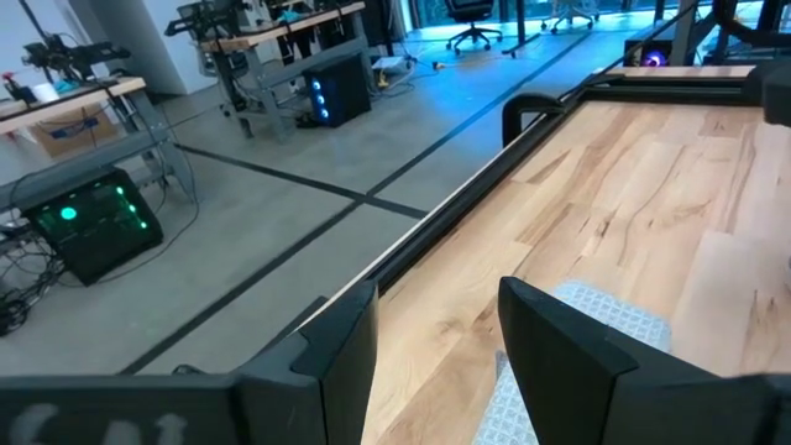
Question: On the wrist camera, does the arm need to shift up or down to be pointed dead at the grey cloth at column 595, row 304?
(A) down (B) up
Answer: A

Question: Report the distance the grey cloth lies ahead of the fingertips along the gripper's heading.
(A) 16.7 centimeters (B) 27.7 centimeters
Answer: A

Question: What lateral offset do the fingertips have to make up to be aligned with the grey cloth?
(A) right: 13.7 centimeters (B) left: 13.7 centimeters
Answer: A

